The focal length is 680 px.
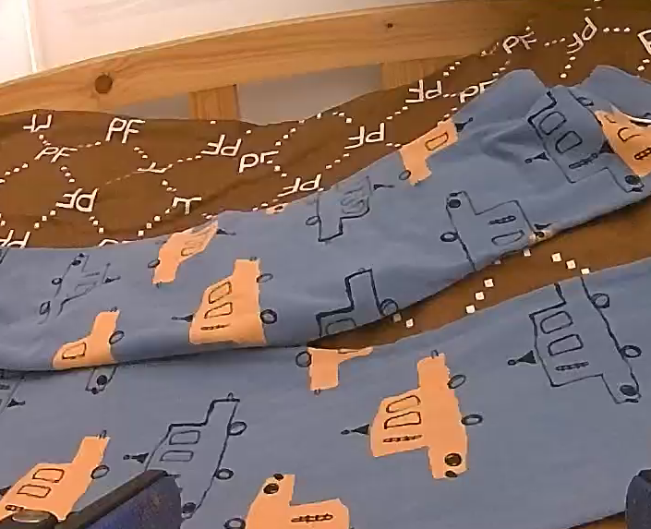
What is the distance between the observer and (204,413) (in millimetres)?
341

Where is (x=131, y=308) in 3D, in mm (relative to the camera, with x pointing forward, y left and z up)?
(407, 118, -25)

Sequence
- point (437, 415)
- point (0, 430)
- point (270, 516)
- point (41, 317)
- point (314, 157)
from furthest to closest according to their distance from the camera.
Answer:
point (314, 157) → point (41, 317) → point (0, 430) → point (437, 415) → point (270, 516)

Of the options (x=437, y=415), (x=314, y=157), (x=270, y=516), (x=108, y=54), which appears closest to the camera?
(x=270, y=516)

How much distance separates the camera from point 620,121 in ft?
1.219

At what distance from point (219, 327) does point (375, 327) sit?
8.6 cm

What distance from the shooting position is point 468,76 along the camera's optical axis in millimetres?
578

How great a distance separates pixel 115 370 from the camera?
1.252 ft

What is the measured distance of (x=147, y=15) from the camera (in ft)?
2.251

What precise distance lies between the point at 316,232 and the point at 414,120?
6.98 inches

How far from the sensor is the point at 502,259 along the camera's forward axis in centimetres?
36.2

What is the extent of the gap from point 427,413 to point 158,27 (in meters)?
0.555

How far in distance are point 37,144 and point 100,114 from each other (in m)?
0.069

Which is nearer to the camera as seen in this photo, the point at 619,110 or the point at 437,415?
the point at 437,415

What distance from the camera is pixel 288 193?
533mm

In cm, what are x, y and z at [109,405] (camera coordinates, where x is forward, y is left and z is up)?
(35.5, 11.8, -7.4)

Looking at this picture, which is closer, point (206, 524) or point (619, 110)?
point (206, 524)

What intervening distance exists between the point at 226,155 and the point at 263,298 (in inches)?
10.68

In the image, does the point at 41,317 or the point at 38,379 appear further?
the point at 41,317

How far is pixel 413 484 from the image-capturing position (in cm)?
24.4

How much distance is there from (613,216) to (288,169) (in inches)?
11.15

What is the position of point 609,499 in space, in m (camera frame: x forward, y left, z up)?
(0.204, -0.093, -0.077)

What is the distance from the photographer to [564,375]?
0.283 meters
